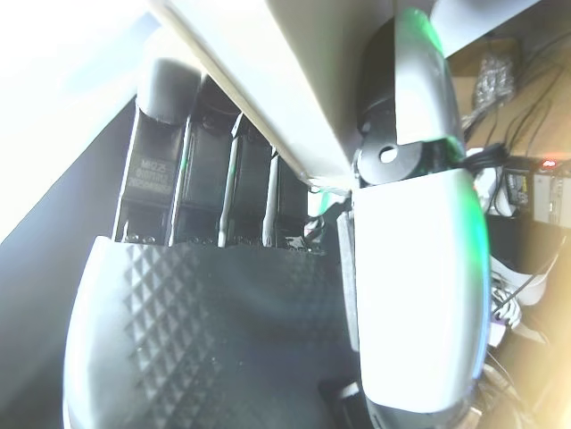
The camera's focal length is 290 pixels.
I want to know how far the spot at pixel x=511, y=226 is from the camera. Looks like 76.5 cm.
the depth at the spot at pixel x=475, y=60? I'd estimate 81.4 cm.
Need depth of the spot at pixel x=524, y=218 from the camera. 71.7 cm or so.
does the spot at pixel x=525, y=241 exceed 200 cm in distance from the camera No
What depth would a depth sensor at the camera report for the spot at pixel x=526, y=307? Maybe 94.0 cm.
